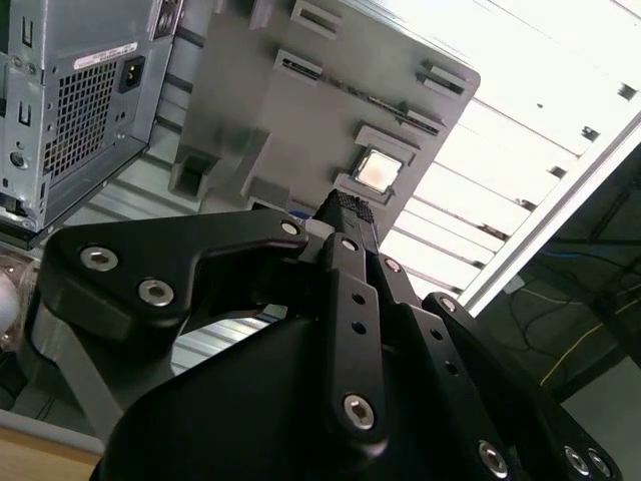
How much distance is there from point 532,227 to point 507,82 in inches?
5.94

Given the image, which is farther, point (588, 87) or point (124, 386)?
point (588, 87)

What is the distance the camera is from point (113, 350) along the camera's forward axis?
0.07 m

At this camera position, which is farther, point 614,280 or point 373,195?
point 614,280

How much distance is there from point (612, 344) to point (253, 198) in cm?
182.7

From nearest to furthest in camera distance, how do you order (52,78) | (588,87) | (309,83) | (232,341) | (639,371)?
(52,78), (309,83), (588,87), (232,341), (639,371)

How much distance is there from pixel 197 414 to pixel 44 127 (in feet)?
0.62

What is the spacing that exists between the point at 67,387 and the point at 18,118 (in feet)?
0.54

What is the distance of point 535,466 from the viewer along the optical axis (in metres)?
0.08

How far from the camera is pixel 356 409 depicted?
6.8 centimetres

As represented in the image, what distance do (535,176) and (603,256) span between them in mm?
1230

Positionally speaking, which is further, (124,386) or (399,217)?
(399,217)

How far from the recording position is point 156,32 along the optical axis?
274 mm

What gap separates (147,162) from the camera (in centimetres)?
38.0

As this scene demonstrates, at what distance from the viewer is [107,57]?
221 millimetres

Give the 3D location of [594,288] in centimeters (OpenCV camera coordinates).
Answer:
(99.0, 18.2, 141.1)

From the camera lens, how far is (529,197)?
0.38 metres

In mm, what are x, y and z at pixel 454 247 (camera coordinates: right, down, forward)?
(142, 10, 417)

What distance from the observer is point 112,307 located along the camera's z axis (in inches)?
2.65

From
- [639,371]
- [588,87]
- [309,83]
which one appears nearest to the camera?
[309,83]

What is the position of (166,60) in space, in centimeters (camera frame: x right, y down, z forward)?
(-12.5, -14.5, 32.2)

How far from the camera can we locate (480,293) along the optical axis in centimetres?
44.7

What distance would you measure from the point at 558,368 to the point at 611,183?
87.0cm
